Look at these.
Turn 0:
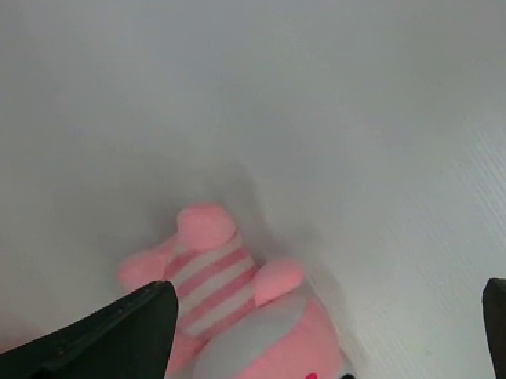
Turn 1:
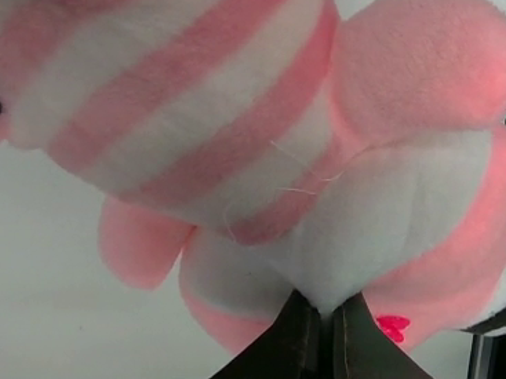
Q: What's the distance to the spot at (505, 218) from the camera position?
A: 126 mm
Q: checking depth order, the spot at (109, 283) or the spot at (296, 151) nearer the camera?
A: The spot at (296, 151)
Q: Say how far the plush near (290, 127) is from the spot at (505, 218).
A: 61 mm
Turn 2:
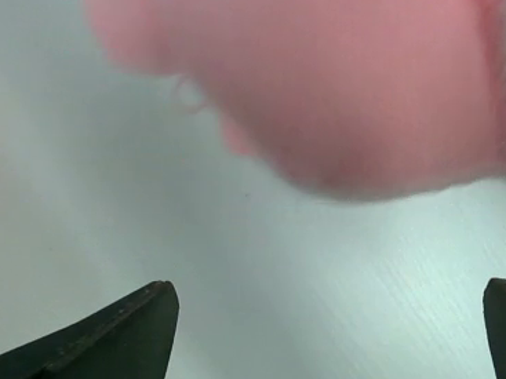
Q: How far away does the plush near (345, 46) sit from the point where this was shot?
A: 107 mm
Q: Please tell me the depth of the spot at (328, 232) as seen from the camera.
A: 362 mm
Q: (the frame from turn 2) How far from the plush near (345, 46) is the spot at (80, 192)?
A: 310 mm
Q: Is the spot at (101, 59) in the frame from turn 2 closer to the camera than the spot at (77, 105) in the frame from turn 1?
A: No
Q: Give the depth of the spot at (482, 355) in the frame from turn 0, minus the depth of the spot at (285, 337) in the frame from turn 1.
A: 335 mm
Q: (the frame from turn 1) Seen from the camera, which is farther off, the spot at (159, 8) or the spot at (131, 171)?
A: The spot at (131, 171)
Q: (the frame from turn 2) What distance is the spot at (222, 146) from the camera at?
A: 369 mm
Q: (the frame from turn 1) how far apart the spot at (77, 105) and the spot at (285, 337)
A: 60 mm
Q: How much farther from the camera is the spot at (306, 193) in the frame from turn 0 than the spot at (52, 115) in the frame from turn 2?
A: 78 mm
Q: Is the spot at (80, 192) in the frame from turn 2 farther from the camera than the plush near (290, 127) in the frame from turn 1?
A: Yes
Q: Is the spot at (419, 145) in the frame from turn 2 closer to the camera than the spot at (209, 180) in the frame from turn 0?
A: Yes
